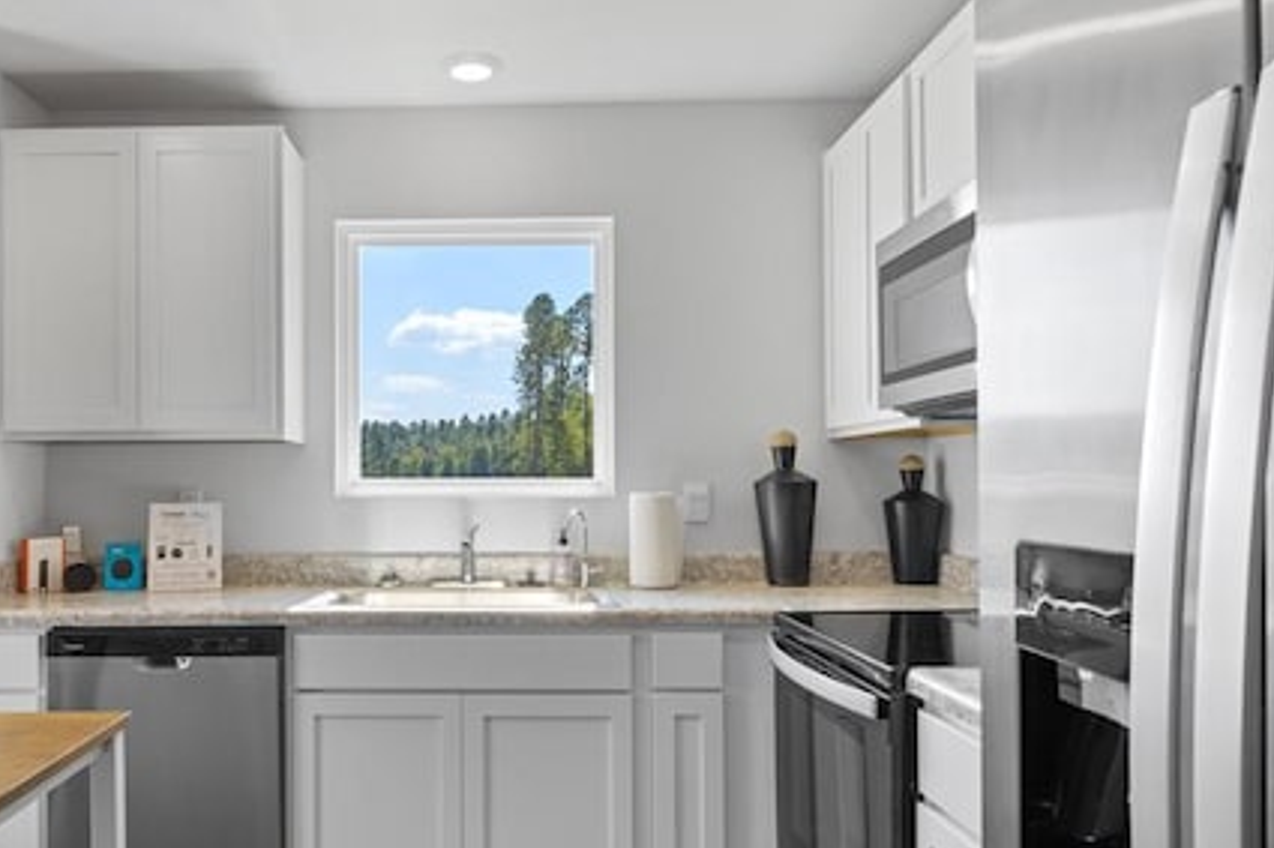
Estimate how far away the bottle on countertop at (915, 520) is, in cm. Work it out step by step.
Edge pixels: (915, 453), (915, 586)
Real span ≈ 39.6 cm
Span in pixels = 586 - 453 = 133 px
Focal length ≈ 1130 px
Distance from the camera = focal length · real span / span in pixels = 1130 · 39.6 / 133 = 336.5 cm
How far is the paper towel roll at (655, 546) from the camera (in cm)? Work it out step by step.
Edge pixels: (656, 491), (655, 590)
Real span ≈ 29.6 cm
Span in pixels = √((656 - 655)² + (590 - 491)²) = 99 px
Distance from the camera = focal length · real span / span in pixels = 1130 · 29.6 / 99 = 337.9 cm
